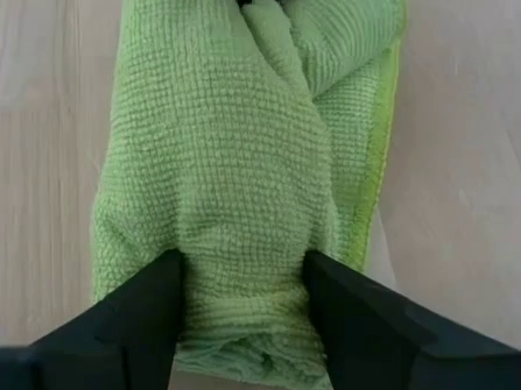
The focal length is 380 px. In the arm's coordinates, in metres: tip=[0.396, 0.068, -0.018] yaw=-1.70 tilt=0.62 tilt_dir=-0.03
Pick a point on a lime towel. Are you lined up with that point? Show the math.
Lime towel: pixel (226, 199)
Going straight down, the gripper lands at: (250, 275)
Gap right in the picture ≈ -0.005 m
Gap up in the picture ≈ 0.018 m
Picture right, in the arm's axes = (cos(yaw), sin(yaw)) = (cos(-1.70), sin(-1.70)) = (-0.129, -0.992)
Picture up, in the arm's axes = (-sin(yaw), cos(yaw)) = (0.992, -0.129)
Move = gap right × picture right + gap up × picture up = -0.005 × (-0.129, -0.992) + 0.018 × (0.992, -0.129) = (0.019, 0.003) m
Goal = tip + move = (0.396, 0.068) + (0.019, 0.003) = (0.415, 0.071) m
Length of the move = √(0.019² + 0.003²) = 0.019 m
Lined up (within 0.02 m)? 0.019 < 0.02, so yes
